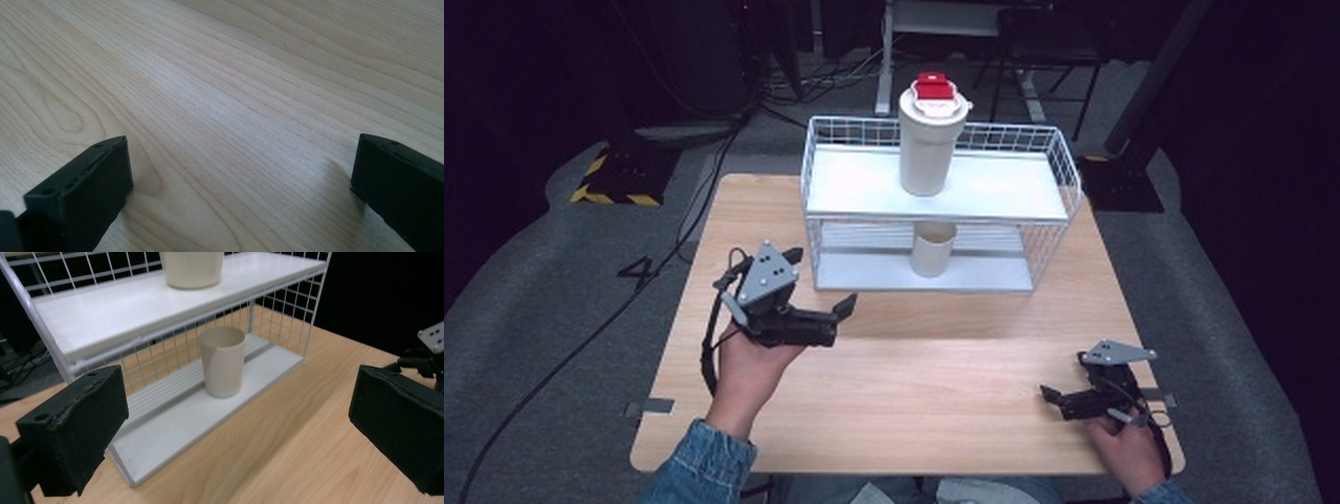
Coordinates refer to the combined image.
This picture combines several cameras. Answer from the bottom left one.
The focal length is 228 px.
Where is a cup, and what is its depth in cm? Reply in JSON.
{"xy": [223, 359], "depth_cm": 33.6}
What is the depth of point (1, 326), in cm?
156.6
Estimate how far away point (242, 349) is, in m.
0.344
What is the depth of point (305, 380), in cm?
45.5
